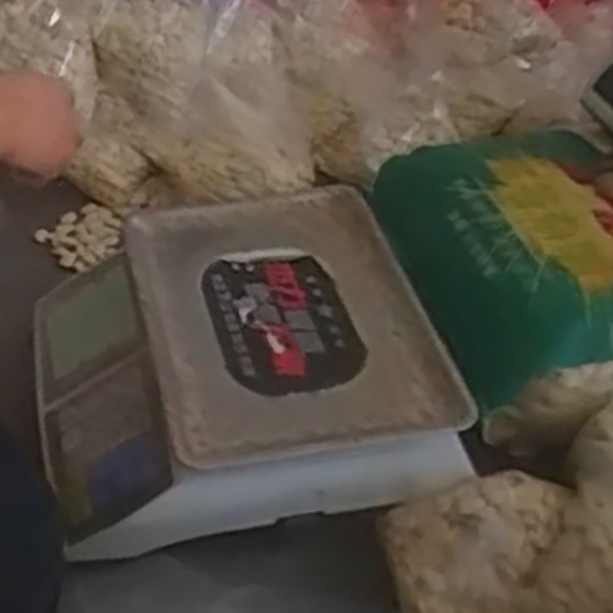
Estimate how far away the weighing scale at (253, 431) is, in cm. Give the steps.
Endpoints: (42, 453), (456, 367)
True span ≈ 37.9 cm
Span in the image = √((456 − 42)² + (453 − 367)²) = 423 px
Focal length ≈ 1030 px
Depth = focal length × true span ÷ span in the image = 1030 × 37.9 ÷ 423 = 92.3 cm
